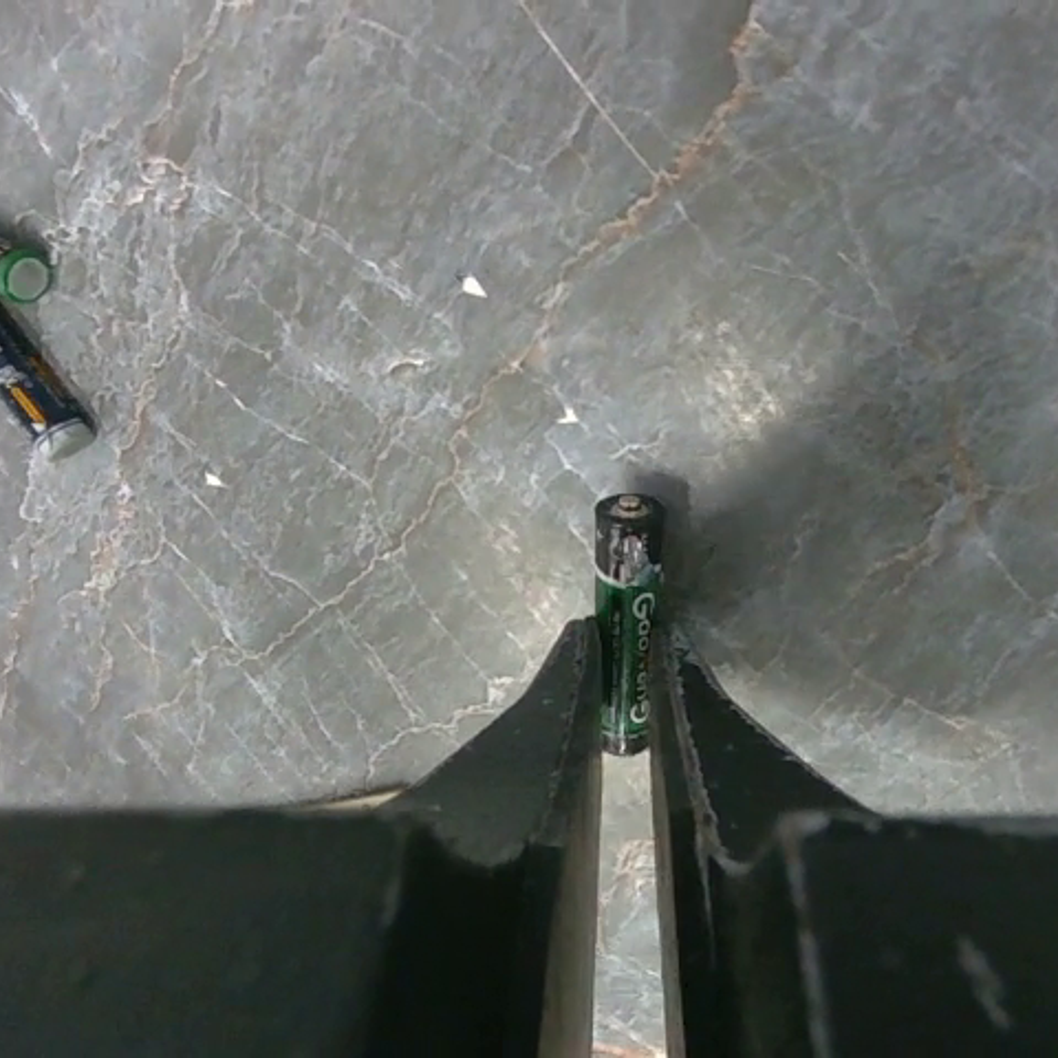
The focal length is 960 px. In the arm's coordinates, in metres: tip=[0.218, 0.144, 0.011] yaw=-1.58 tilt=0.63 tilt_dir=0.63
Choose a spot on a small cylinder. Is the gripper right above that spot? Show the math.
Small cylinder: at (3, 265)
Where the gripper would land: (641, 625)
Offset right in the picture ≈ -0.120 m
Offset up in the picture ≈ 0.052 m
Picture right, in the arm's axes = (cos(yaw), sin(yaw)) = (cos(-1.58), sin(-1.58)) = (-0.009, -1.000)
Picture up, in the arm's axes = (-sin(yaw), cos(yaw)) = (1.000, -0.009)
Move = offset right · picture right + offset up · picture up = -0.120 · (-0.009, -1.000) + 0.052 · (1.000, -0.009) = (0.053, 0.120) m
Target = tip + move = (0.218, 0.144) + (0.053, 0.120) = (0.271, 0.264) m
Length of the move = √(0.053² + 0.120²) = 0.131 m
Lined up (within 0.02 m)? 0.131 ≥ 0.02, so no
